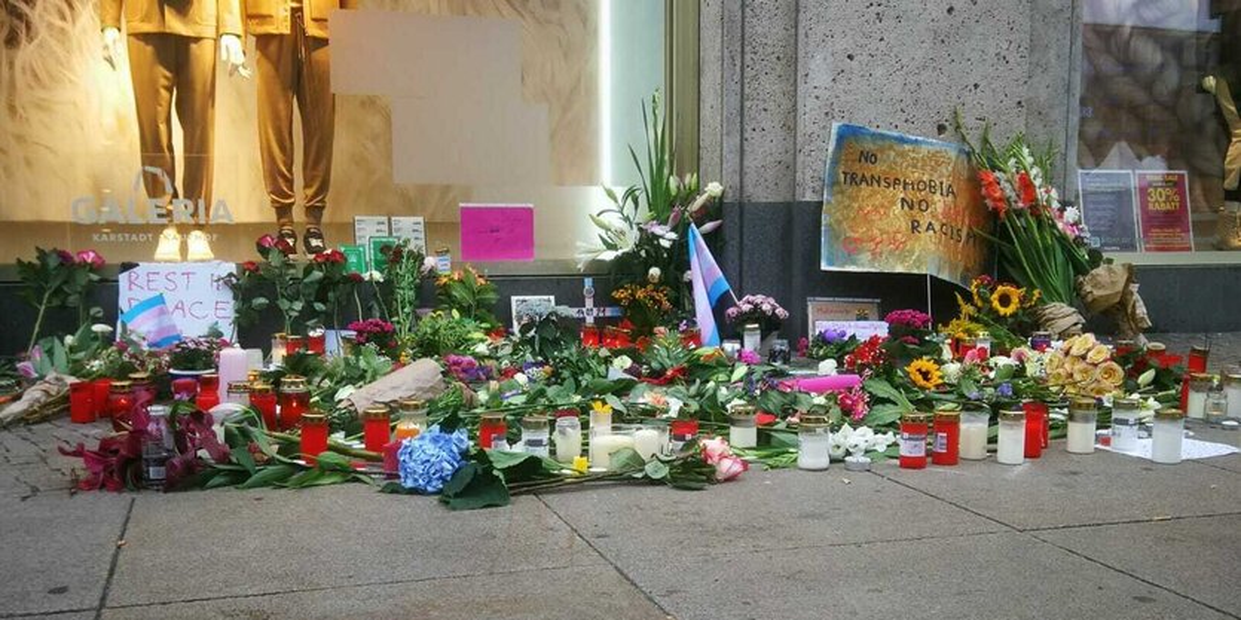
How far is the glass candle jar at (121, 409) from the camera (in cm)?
512.5
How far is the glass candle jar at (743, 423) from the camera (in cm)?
510.9
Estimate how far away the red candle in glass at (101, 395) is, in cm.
587.1
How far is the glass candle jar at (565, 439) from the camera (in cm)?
475.8
